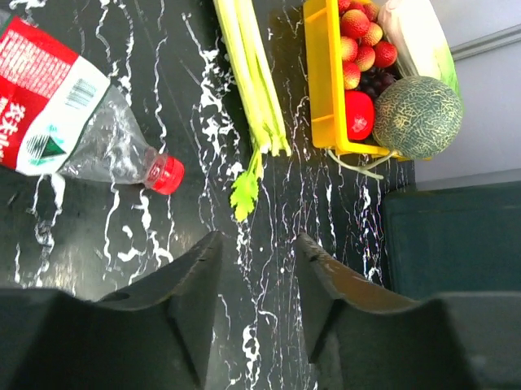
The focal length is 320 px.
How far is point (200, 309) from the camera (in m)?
0.10
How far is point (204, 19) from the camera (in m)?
0.34
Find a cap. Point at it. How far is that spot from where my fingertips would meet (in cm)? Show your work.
Where the fingertips would meet: at (257, 239), depth ≈ 14.9 cm
Cap: at (168, 180), depth ≈ 26.4 cm
Forward = object depth − fingertip depth = 26.4 − 14.9 = 11.5 cm
Right of the fingertips ≈ -7.5 cm
Down from the fingertips ≈ -3.4 cm
Straight-line distance = √(forward² + right² + down²) = √(11.5² + (-7.5)² + (-3.4)²) = 14.1 cm
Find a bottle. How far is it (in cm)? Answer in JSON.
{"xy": [69, 125], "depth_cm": 20.1}
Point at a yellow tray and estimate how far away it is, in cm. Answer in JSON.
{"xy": [321, 12], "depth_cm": 43.9}
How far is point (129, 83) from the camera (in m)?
0.28
